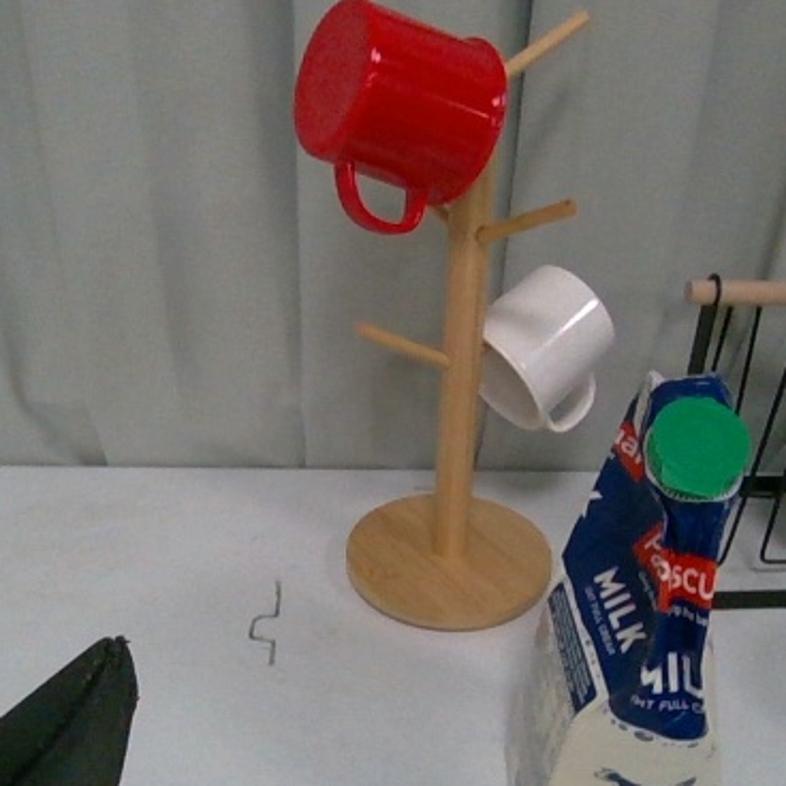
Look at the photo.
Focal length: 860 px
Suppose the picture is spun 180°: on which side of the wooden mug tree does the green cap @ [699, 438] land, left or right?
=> left
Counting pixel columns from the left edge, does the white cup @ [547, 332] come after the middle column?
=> yes
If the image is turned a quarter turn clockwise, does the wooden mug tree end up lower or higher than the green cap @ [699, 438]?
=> higher
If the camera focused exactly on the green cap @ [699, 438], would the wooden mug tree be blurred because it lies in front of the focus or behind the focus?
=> behind the focus
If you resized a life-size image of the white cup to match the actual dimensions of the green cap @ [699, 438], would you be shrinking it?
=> yes
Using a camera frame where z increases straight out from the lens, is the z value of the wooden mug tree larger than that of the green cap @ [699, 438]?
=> yes
